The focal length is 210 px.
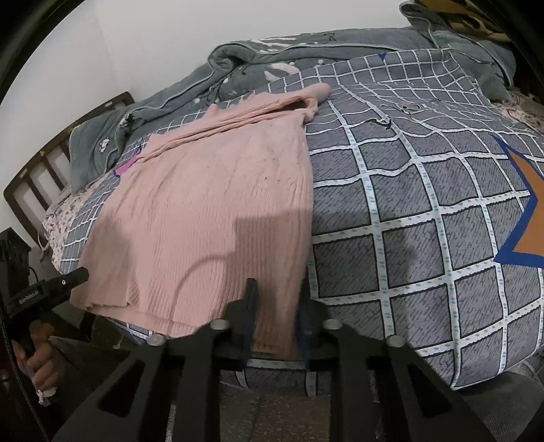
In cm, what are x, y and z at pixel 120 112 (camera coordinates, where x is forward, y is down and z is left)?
(66.0, -56.1, 72.9)

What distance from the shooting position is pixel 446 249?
8.8 centimetres

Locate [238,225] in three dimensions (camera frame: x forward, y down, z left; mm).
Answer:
(135, -4, 24)

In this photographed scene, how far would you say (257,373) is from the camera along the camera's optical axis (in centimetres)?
10.0

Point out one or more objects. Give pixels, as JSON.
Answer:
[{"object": "dark headboard", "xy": [38, 192]}]

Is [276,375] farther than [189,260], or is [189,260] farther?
[189,260]

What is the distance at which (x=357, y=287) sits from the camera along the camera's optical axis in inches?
4.08

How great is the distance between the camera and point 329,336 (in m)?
0.071

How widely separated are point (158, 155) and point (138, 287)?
275 mm

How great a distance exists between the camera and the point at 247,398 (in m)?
0.457

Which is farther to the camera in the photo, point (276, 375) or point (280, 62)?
point (280, 62)

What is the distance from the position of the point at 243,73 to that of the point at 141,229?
51.3 centimetres

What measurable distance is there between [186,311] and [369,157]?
0.551ft

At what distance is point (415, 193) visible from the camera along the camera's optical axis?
108mm

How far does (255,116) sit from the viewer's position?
274 millimetres

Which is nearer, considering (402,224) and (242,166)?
(402,224)

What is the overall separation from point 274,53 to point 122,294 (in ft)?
2.083

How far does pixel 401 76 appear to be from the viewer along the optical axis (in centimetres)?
31.5
